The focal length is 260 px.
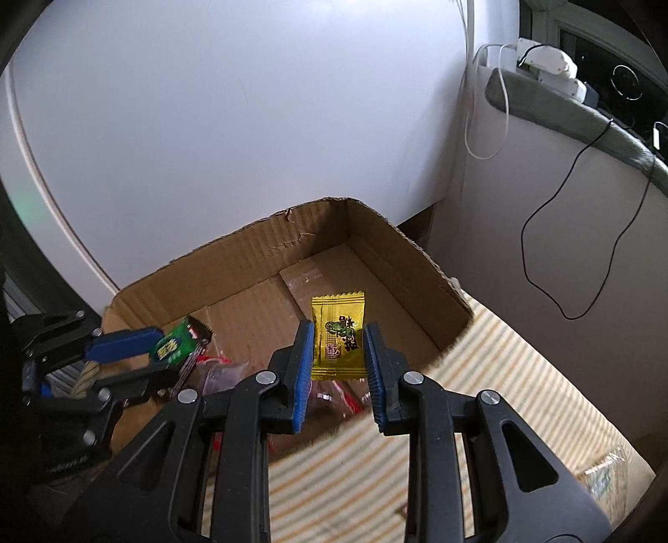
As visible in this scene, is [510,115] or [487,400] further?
[510,115]

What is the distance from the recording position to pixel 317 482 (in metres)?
0.13

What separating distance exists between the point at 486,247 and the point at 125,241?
0.60 m

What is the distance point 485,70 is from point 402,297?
43.1 centimetres

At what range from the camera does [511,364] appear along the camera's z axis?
0.548 feet

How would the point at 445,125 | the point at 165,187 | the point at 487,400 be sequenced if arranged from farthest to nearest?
the point at 445,125, the point at 165,187, the point at 487,400

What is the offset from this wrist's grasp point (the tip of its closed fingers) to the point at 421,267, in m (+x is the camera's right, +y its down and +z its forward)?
(0.061, -0.034, 0.049)

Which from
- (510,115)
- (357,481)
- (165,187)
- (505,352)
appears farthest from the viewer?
(510,115)

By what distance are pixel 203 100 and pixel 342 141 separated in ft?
0.57

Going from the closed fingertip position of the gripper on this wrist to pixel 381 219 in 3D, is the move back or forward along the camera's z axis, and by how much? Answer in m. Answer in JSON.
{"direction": "forward", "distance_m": 0.074}

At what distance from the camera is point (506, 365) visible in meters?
0.17

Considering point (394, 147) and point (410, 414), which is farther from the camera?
point (394, 147)

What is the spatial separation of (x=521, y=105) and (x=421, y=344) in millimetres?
415

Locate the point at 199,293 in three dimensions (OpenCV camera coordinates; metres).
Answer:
(-0.126, 0.027, 0.215)

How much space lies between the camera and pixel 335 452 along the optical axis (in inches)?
5.61

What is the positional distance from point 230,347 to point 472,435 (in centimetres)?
19.3

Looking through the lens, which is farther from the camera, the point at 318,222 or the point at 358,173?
the point at 358,173

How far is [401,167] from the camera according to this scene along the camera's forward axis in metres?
0.39

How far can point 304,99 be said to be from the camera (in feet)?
0.76

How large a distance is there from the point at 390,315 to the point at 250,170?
199 millimetres

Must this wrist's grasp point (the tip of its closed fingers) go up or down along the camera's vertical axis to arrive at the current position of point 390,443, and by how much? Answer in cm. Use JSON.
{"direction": "down", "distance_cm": 8.8}

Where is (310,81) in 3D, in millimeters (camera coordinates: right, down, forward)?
(-25, -191, 220)

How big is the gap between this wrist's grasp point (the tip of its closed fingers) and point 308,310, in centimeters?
8.8

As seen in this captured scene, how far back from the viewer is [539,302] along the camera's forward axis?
396 millimetres

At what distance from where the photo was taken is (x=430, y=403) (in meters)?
0.06

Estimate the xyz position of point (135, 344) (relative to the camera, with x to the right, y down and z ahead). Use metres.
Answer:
(-0.122, 0.050, 0.117)

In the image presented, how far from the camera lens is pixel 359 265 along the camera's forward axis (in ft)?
0.81
